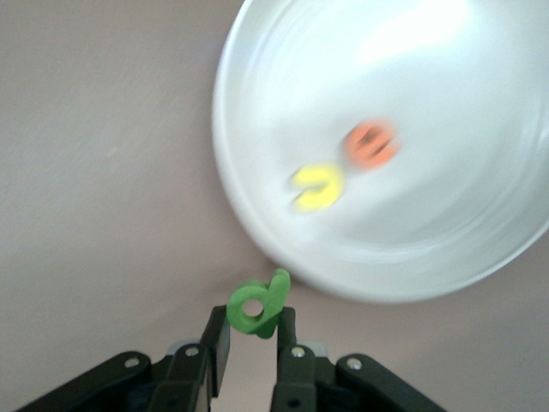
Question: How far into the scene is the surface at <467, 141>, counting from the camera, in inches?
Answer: It's about 7.5 inches away.

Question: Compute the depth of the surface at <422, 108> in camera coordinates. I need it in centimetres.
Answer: 18.6 centimetres or so.

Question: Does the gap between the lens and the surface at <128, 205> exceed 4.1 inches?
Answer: Yes.

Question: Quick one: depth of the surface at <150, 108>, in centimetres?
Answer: 18.6 centimetres from the camera.

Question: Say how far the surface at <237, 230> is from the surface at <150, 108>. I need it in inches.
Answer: 3.4 inches or so.

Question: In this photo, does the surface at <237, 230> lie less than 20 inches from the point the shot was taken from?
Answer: Yes.

